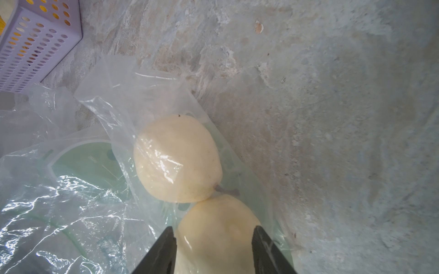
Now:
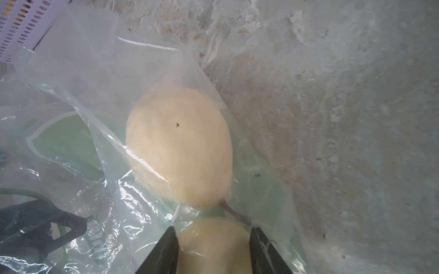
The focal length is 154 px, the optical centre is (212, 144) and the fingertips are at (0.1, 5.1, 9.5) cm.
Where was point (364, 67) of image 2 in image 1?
[312, 106]
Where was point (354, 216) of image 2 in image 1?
[315, 218]
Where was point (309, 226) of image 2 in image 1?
[284, 228]
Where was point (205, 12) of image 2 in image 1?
[194, 59]
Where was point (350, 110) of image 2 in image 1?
[305, 137]
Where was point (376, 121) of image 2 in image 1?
[323, 145]
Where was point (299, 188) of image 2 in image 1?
[274, 198]
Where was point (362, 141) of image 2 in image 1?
[315, 160]
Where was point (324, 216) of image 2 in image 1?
[293, 219]
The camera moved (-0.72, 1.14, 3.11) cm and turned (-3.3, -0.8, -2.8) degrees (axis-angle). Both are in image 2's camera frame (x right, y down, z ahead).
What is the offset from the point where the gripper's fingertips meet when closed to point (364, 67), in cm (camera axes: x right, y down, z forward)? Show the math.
Same point in image 1: (312, 106)
Lens distortion: small
Without the rotation = (312, 106) rotated by (3.3, 0.8, 2.8) degrees = (319, 101)
Shift in x = 319 - 364 = -45 px
Pixels from centre = 319 - 212 = 107 px
Depth = (focal length * move right - pixels from centre * move ahead) / shift = (154 * (-0.72) - 107 * 3.11) / (-45) = (-110.88 - 332.77) / (-45) = -443.65 / (-45) = 9.9 cm
Right of the camera ≈ 9.7 cm
Down from the camera ≈ -4.6 cm
Offset = (right, down, depth) - fingertips = (9.7, -4.6, 9.9) - (0.1, 5.1, 9.5) = (9.6, -9.7, 0.4) cm
If I closed now, would that point be between the fingertips? no
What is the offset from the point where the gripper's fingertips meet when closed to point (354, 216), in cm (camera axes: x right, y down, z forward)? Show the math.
Same point in image 1: (315, 218)
Lens distortion: small
Without the rotation = (315, 218) rotated by (3.3, 0.8, 2.8) degrees = (312, 213)
Shift in x = 312 - 354 = -42 px
Pixels from centre = 312 - 212 = 100 px
Depth = (focal length * move right - pixels from centre * move ahead) / shift = (154 * (-0.72) - 100 * 3.11) / (-42) = (-110.88 - 311) / (-42) = -421.88 / (-42) = 10.0 cm
Right of the camera ≈ 9.2 cm
Down from the camera ≈ 4.3 cm
Offset = (right, down, depth) - fingertips = (9.2, 4.3, 10.0) - (0.1, 5.1, 9.5) = (9.1, -0.8, 0.5) cm
If I closed now, would that point be between the fingertips? no
